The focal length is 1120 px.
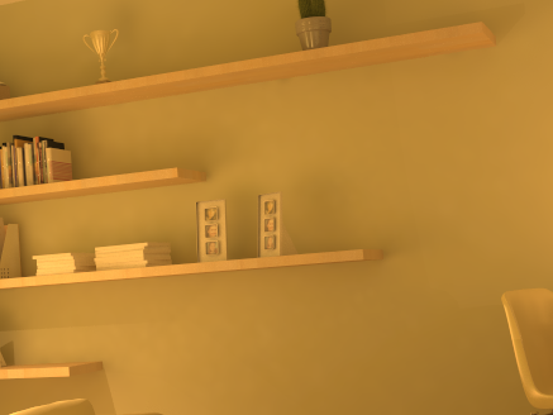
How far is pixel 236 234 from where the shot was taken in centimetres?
485

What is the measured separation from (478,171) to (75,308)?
1916mm

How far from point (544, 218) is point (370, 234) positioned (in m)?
0.69

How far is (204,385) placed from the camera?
4874 millimetres

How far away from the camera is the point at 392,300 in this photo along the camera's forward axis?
461 centimetres

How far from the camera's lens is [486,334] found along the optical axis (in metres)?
4.48

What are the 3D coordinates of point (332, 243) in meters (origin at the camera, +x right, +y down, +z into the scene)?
(0.23, 0.15, 4.70)

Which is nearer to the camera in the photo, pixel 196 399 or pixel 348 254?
pixel 348 254

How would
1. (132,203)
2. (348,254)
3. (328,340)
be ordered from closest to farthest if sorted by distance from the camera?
(348,254) → (328,340) → (132,203)

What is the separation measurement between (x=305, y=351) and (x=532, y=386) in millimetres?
1233

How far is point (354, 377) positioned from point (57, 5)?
2.20 m

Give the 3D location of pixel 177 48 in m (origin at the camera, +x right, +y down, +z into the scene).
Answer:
(-0.44, -0.71, 4.98)

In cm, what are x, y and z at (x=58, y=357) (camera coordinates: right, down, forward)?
(-101, 69, 513)

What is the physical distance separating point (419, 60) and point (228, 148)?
90 cm

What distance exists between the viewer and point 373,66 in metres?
4.67

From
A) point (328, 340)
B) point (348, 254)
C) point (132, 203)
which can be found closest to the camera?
point (348, 254)

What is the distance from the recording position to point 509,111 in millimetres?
4481

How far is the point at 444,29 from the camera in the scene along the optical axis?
4275 mm

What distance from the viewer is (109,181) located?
15.5 feet

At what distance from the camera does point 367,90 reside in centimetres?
468

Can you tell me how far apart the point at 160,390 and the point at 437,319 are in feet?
4.17

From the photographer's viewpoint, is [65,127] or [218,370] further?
[65,127]

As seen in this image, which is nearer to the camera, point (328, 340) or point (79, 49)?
point (328, 340)
